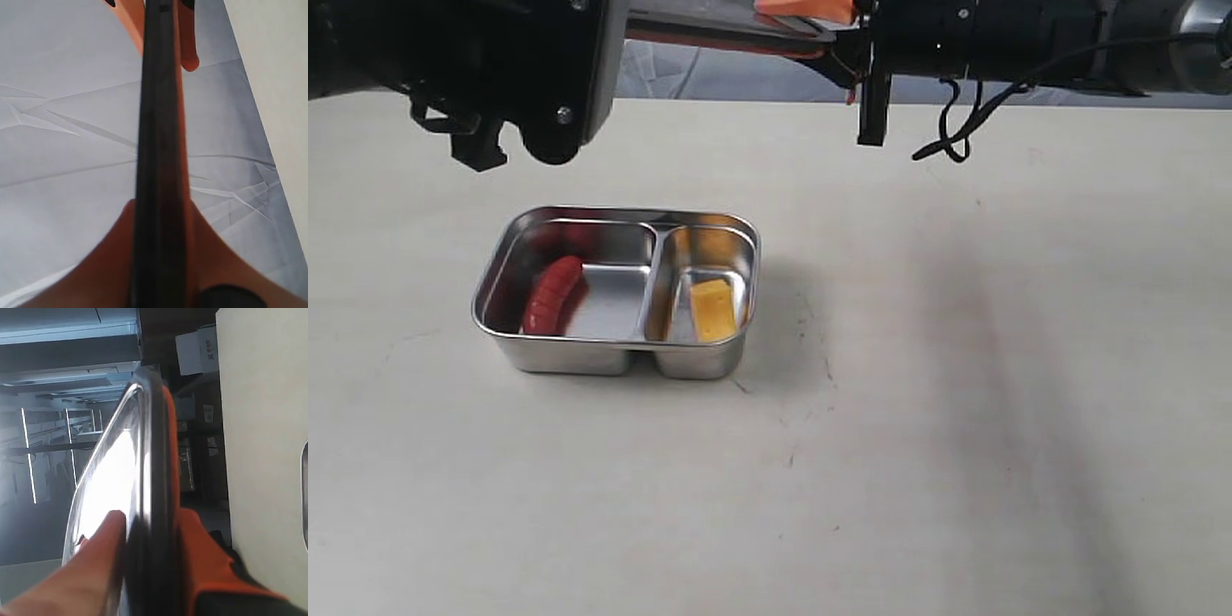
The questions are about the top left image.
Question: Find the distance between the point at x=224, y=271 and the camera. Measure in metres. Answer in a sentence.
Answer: The camera is separated from the point at x=224, y=271 by 0.073 metres.

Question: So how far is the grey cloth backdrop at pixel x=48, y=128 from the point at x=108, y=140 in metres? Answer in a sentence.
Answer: The distance from the grey cloth backdrop at pixel x=48, y=128 to the point at x=108, y=140 is 0.102 metres.

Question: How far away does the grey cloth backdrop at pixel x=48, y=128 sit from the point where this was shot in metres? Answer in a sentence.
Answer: From the lens, the grey cloth backdrop at pixel x=48, y=128 is about 0.540 metres away.

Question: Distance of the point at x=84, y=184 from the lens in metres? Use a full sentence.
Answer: The camera's distance to the point at x=84, y=184 comes out to 0.542 metres.

